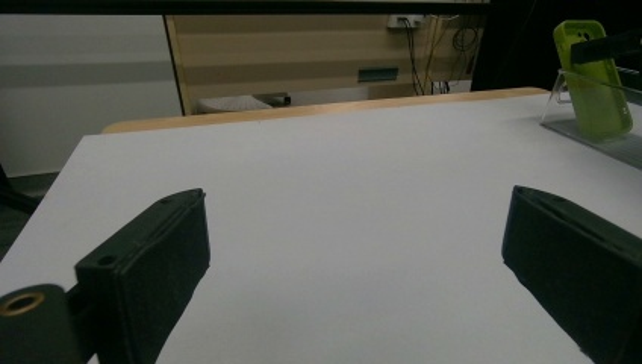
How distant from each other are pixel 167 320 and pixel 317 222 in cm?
19.0

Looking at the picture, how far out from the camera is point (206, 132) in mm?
396

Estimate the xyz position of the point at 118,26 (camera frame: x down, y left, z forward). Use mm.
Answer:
(-551, 718, 1154)

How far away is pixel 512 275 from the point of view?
21.6 cm

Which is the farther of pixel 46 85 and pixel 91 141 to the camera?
pixel 46 85

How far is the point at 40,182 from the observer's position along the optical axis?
1316 millimetres

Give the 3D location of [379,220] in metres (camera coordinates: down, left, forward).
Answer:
(0.031, -0.046, 0.262)

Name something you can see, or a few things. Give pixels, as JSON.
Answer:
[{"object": "clear stand", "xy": [565, 114]}]

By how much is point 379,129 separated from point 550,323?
0.280 metres

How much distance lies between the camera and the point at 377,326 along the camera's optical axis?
0.182 meters

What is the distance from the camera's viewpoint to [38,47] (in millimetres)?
1108

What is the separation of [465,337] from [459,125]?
0.323 metres

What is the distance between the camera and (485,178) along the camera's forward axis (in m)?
0.322

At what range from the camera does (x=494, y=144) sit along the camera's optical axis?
1.272 feet

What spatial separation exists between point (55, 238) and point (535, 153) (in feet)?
1.508

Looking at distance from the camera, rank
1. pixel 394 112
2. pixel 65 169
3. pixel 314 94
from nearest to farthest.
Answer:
pixel 65 169 < pixel 394 112 < pixel 314 94

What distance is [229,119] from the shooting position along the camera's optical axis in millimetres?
486

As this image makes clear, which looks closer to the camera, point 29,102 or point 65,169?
point 65,169
